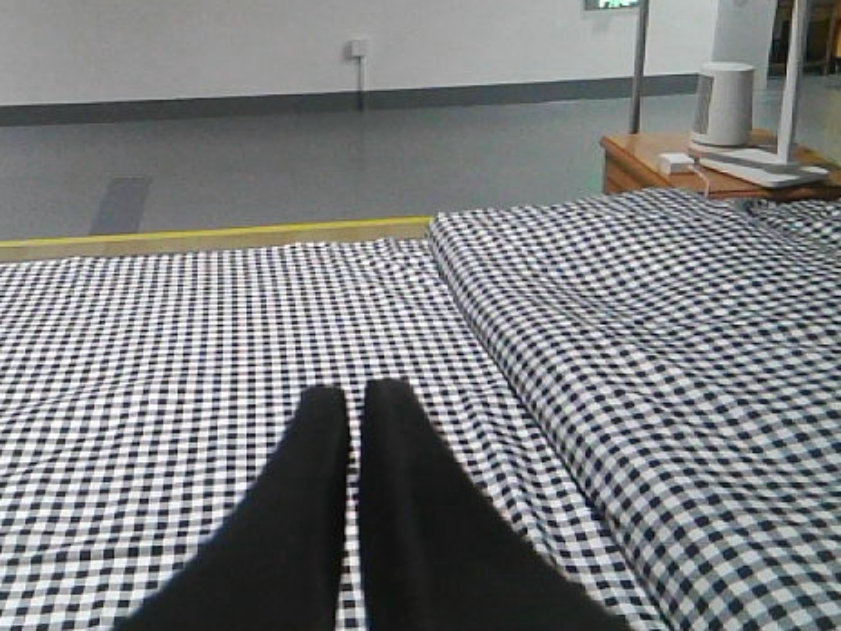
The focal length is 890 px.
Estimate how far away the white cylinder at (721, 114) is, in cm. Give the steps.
Actual size ≈ 18.1 cm
Endpoints: (720, 146), (724, 62)
Apparent size = √((724 - 720)² + (146 - 62)²) = 84 px
Depth = focal length · actual size / apparent size = 890 · 18.1 / 84 = 191.8 cm
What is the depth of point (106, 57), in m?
4.55
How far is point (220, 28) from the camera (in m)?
4.55
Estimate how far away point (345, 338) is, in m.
1.19
